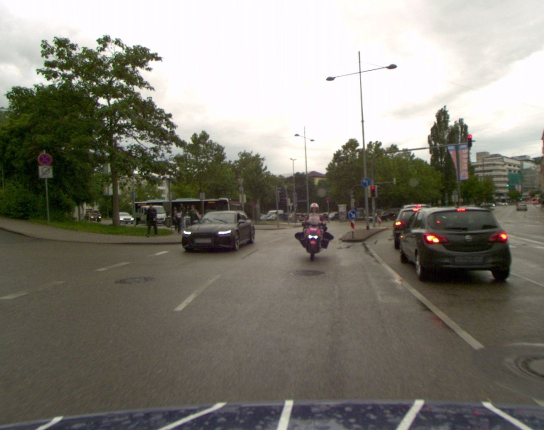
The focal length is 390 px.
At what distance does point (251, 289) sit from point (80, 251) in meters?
9.57

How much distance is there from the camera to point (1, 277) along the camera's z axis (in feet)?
31.8

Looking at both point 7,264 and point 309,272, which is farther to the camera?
point 7,264

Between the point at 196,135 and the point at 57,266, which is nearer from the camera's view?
the point at 57,266

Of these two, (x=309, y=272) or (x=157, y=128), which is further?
(x=157, y=128)

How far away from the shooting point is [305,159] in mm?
46305

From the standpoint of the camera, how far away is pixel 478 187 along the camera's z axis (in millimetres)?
67552

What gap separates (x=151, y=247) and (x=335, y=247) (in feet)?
25.1

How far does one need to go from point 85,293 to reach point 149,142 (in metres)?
19.3

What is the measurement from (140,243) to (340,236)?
1041 centimetres

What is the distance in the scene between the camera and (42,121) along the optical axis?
22011 millimetres

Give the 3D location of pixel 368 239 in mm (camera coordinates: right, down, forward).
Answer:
(4748, 1208, 18587)

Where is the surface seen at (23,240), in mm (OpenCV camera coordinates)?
(-10122, 1049, 16388)

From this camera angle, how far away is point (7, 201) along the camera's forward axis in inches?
895

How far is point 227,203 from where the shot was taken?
4245 centimetres

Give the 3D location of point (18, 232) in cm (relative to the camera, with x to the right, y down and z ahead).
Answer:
(-1129, 77, 1788)

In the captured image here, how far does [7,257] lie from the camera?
507 inches

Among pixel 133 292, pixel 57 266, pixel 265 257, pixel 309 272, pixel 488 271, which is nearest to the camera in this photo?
pixel 488 271

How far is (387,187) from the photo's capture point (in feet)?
223

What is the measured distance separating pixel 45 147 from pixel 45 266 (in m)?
11.8

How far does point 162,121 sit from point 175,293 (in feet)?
61.3

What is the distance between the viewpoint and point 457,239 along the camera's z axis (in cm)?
712

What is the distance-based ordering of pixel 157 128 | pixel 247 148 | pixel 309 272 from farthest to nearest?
pixel 247 148, pixel 157 128, pixel 309 272
